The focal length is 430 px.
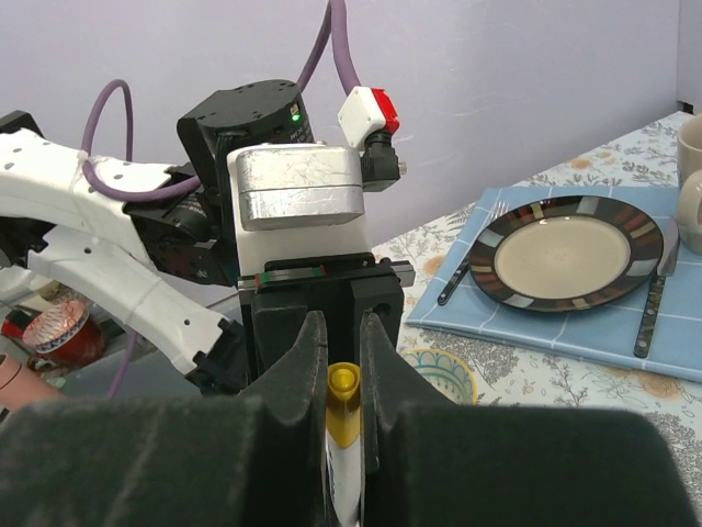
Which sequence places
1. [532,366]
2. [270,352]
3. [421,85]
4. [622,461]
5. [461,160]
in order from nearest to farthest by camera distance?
[622,461] < [270,352] < [532,366] < [421,85] < [461,160]

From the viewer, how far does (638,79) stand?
2.318ft

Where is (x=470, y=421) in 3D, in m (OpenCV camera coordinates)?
(0.009, 0.012, 0.034)

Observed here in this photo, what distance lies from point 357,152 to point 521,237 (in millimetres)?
516

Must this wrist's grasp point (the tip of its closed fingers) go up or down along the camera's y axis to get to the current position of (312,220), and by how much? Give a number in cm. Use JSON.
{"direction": "up", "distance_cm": 3.5}

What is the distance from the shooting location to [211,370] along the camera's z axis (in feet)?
1.488

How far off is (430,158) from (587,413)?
2.389 ft

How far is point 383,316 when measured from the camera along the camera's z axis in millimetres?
183

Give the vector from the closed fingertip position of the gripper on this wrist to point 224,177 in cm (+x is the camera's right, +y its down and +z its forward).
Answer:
(-6.6, -6.7, 8.0)

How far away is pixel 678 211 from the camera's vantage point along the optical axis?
423 millimetres

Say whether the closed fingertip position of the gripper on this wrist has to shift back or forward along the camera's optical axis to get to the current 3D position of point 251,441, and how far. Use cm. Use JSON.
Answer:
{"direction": "back", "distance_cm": 10.6}

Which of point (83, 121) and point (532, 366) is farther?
point (83, 121)

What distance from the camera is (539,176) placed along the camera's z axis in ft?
2.379

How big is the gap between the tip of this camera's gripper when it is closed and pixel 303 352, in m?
0.046

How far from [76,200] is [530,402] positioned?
0.447m

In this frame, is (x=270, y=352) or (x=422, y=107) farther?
(x=422, y=107)

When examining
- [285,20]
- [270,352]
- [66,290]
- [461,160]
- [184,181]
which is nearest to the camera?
[270,352]

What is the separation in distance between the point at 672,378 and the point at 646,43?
0.561 metres

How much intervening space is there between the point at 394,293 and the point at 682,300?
43.2cm

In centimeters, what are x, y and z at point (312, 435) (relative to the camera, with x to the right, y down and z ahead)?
(-0.7, 3.1, 8.0)

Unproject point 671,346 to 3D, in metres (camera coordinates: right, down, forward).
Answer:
(0.313, 0.076, 0.416)

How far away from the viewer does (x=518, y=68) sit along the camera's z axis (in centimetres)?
66.7

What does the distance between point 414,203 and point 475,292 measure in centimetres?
24.9

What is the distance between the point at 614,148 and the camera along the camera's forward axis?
70.2 centimetres

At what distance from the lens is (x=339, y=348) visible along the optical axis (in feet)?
0.669

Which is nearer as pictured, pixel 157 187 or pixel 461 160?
pixel 157 187

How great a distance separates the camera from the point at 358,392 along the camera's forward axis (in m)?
0.122
